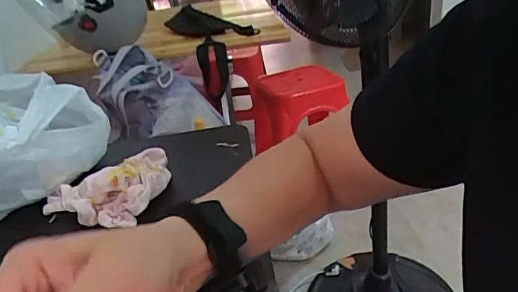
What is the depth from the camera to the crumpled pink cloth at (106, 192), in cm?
57.7
